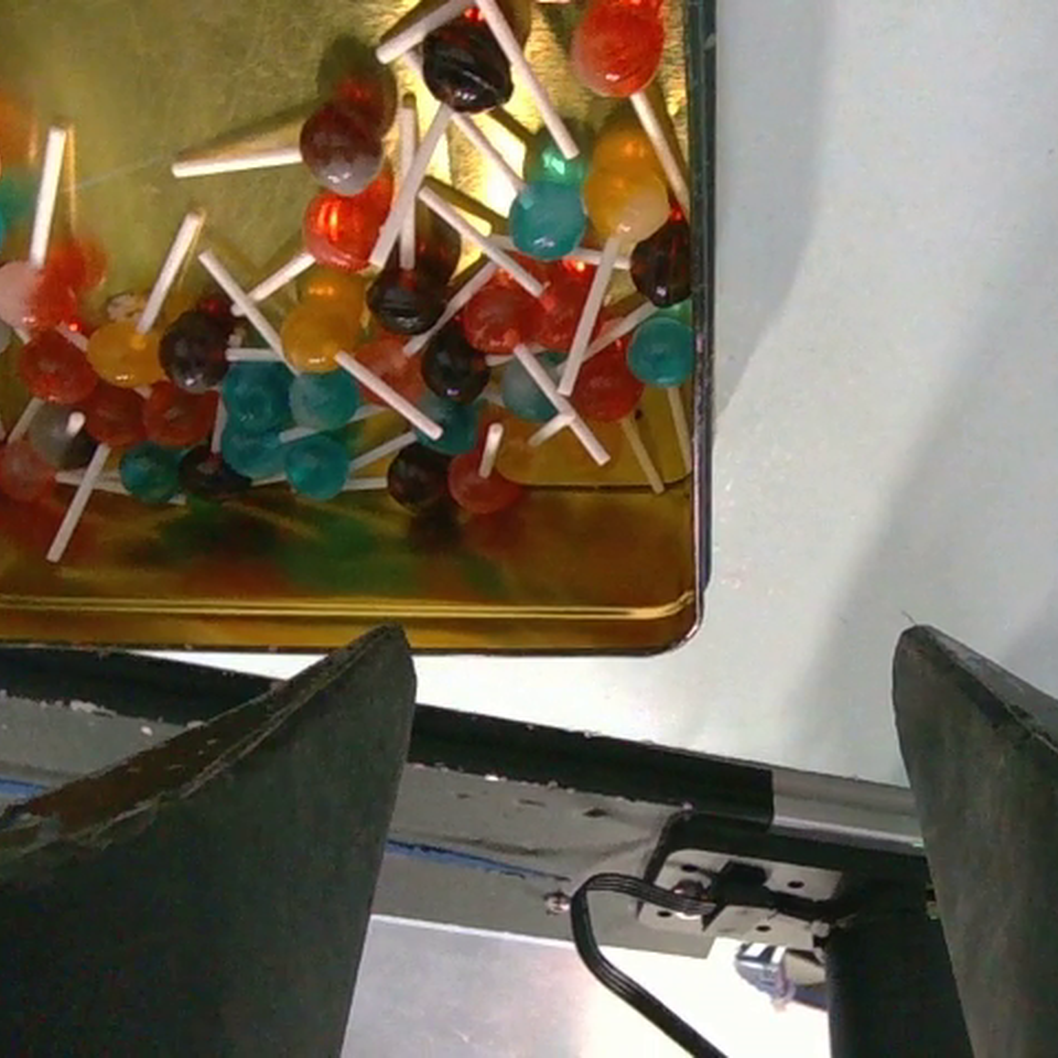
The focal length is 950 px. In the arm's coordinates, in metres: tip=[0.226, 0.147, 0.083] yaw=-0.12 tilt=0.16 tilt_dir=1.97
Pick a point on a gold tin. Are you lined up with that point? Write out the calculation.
Gold tin: at (168, 76)
Spot straight below the gripper: (676, 391)
Error right in the picture ≈ -0.089 m
Error up in the picture ≈ 0.062 m
Picture right, in the arm's axes = (cos(yaw), sin(yaw)) = (cos(-0.12), sin(-0.12)) = (0.993, -0.120)
Picture up, in the arm's axes = (-sin(yaw), cos(yaw)) = (0.120, 0.993)
Move = error right × picture right + error up × picture up = -0.089 × (0.993, -0.120) + 0.062 × (0.120, 0.993) = (-0.081, 0.072) m
Target = tip + move = (0.226, 0.147) + (-0.081, 0.072) = (0.145, 0.219) m
Length of the move = √((-0.081)² + 0.072²) = 0.108 m
Lined up (within 0.02 m)? 0.108 ≥ 0.02, so no
